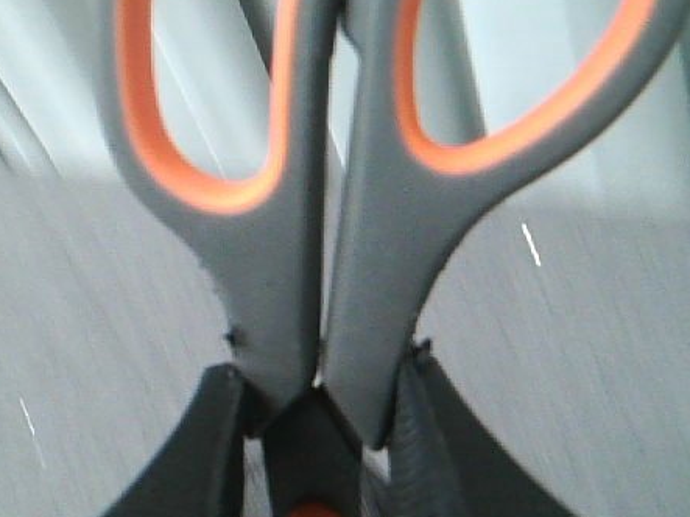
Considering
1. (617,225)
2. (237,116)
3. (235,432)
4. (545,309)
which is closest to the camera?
(235,432)

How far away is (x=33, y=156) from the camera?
0.708 metres

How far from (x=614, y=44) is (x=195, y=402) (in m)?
0.076

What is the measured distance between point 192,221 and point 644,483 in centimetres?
32.2

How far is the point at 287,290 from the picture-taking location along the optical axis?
0.102m

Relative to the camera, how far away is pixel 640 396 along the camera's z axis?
0.391 meters

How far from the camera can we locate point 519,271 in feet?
1.554

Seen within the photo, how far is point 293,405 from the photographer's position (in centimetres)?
11.1

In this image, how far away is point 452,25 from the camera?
48.3 cm

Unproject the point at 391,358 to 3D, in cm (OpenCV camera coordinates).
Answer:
(0.7, 1.4, 10.8)

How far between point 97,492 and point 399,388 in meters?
0.371

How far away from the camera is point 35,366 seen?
0.517m

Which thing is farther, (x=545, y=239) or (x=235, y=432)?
(x=545, y=239)

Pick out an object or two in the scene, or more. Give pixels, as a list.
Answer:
- scissors [332,153]

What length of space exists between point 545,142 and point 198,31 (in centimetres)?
45.5

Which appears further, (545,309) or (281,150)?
(545,309)

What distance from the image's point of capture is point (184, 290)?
0.539 meters

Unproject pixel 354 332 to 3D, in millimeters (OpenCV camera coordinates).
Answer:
(1, 10, 107)
